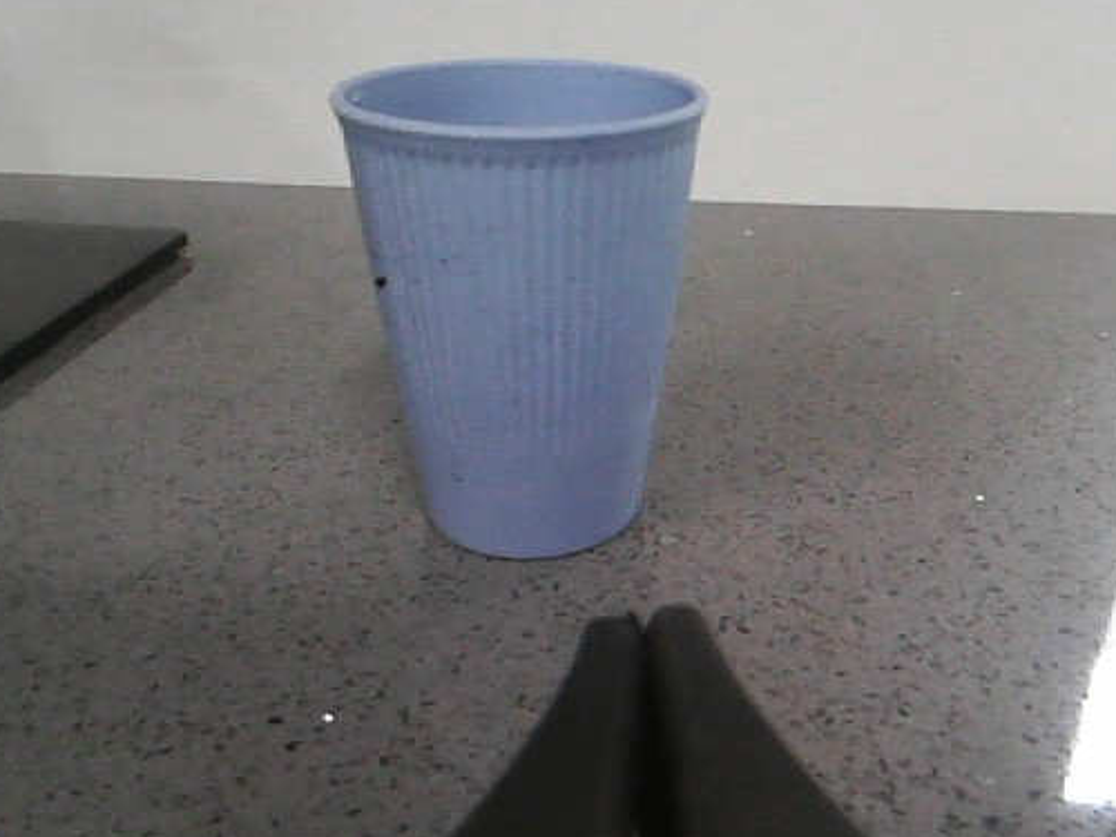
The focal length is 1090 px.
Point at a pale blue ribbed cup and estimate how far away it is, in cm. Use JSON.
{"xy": [521, 184], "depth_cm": 22.0}
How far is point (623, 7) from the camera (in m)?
0.526
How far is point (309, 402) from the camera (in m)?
0.348
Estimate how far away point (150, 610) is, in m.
0.250
